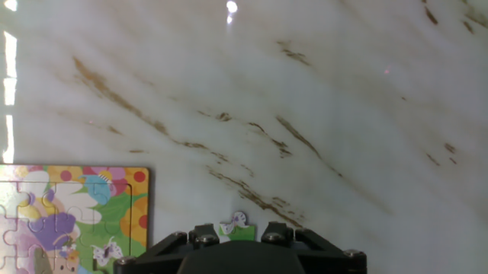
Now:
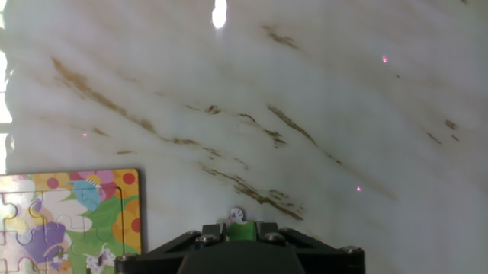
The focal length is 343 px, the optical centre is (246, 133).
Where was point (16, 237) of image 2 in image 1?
[27, 224]
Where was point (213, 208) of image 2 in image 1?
[218, 211]
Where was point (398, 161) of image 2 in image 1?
[397, 179]
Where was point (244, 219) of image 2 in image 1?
[246, 223]
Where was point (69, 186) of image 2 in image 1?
[81, 180]
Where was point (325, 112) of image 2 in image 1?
[331, 127]
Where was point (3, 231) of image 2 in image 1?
[15, 218]
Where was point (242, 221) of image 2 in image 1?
[244, 225]
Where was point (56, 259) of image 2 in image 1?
[64, 248]
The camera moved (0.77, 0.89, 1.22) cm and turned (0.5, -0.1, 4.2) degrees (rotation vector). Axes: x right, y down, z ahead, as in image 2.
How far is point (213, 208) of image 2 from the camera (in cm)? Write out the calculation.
Match in image 1: (218, 211)
Lens distortion: small
With the camera's turn undone = (218, 211) rotated by (-0.5, 0.1, -4.2) degrees = (224, 216)
Parallax in x = 224 - 213 = 11 px
Pixels from centre = 224 - 246 = -22 px
Depth = (focal length * move right - pixels from centre * move ahead) / parallax = (343 * 0.77 - (-22) * 1.22) / 11 = (264.11 - (-26.84)) / 11 = 290.95 / 11 = 26.4 cm
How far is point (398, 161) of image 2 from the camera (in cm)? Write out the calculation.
Match in image 1: (397, 179)
Lens distortion: small
With the camera's turn undone = (397, 179) rotated by (-0.5, 0.1, -4.2) degrees = (401, 171)
Parallax in y = 171 - 161 = 10 px
Pixels from centre = 171 - 133 = 38 px
Depth = (focal length * move down - pixels from centre * move ahead) / parallax = (343 * 0.89 - 38 * 1.22) / 10 = (305.27 - 46.36) / 10 = 258.91 / 10 = 25.9 cm
